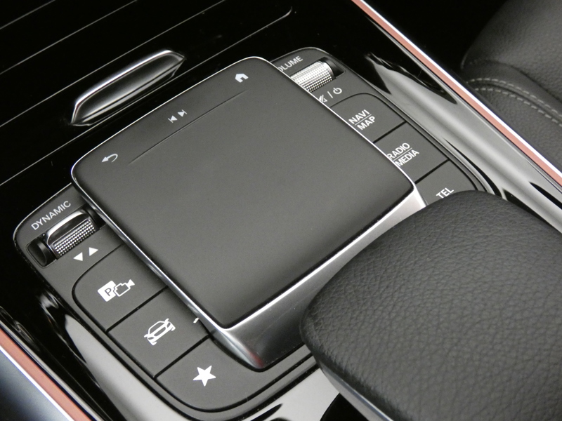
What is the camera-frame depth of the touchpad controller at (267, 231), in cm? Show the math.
Edges: (102, 142), (301, 341)
Actual size across the view: about 10.2 cm
Size in the image = sqrt((301 - 102)^2 + (341 - 142)^2) = 281 px
Focal length: about 810 px
Distance = focal length * actual size / size in the image = 810 * 10.2 / 281 = 29.4 cm
